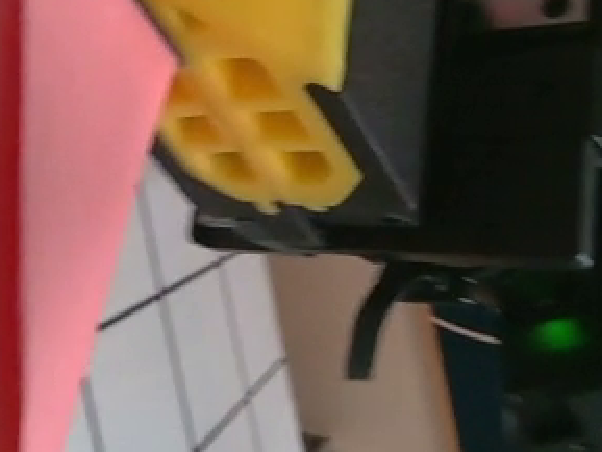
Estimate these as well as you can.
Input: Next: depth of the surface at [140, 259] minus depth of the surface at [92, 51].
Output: 36.6 cm.
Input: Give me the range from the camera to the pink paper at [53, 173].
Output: 11.1 cm.
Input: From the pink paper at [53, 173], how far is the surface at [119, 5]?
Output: 2.9 cm.
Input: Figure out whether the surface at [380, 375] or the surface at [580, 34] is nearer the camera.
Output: The surface at [580, 34].
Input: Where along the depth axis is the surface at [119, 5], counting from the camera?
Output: 12.1 cm.
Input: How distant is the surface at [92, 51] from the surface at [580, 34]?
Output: 10.7 cm.
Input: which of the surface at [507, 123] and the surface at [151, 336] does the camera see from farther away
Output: The surface at [151, 336].
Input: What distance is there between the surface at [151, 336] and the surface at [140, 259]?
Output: 4.5 cm.
